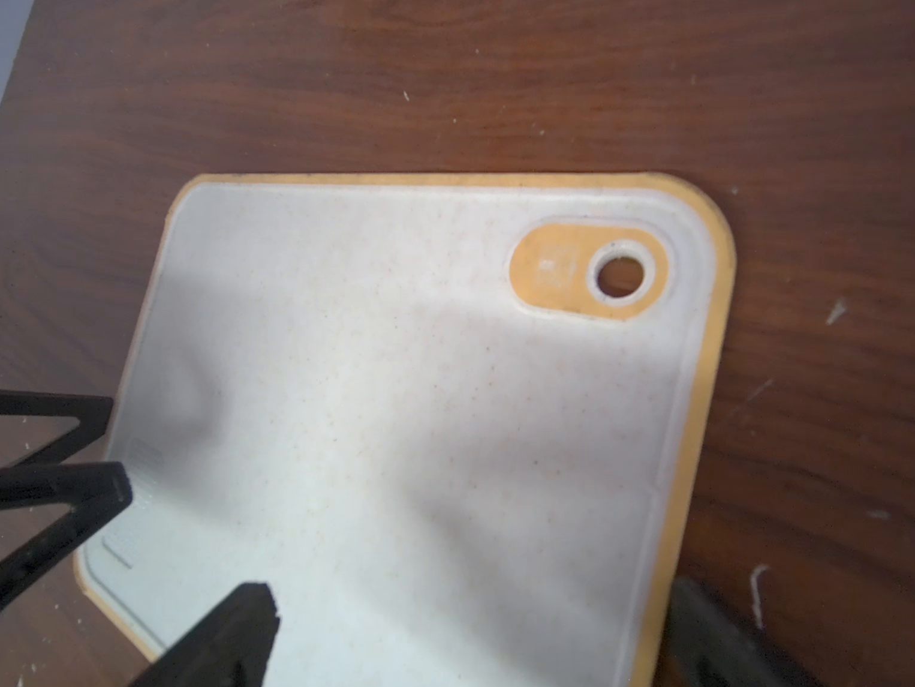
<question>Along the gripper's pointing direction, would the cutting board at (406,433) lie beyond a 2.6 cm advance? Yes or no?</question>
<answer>Yes</answer>
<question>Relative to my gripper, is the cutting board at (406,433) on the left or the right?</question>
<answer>Left</answer>
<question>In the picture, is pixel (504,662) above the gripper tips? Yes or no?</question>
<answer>No</answer>
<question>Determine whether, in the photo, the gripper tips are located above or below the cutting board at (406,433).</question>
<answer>Below</answer>
